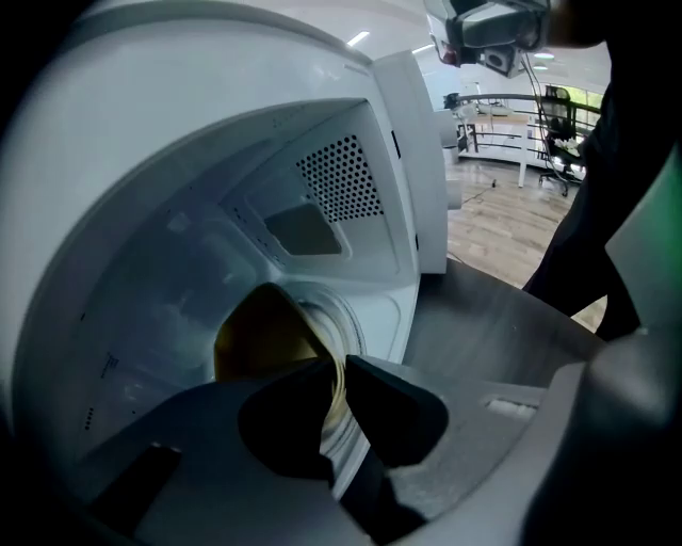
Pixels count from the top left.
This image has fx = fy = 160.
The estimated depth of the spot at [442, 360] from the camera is 15.1 centimeters.
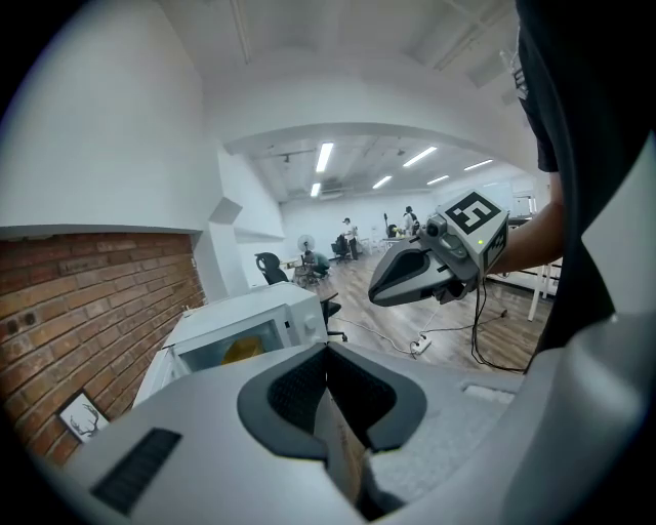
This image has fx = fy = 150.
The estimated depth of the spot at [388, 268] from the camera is 20.3 centimeters.
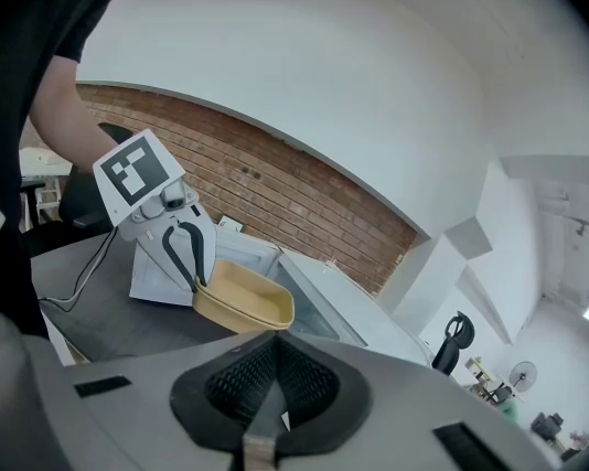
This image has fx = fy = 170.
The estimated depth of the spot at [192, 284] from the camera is 18.9 centimeters.
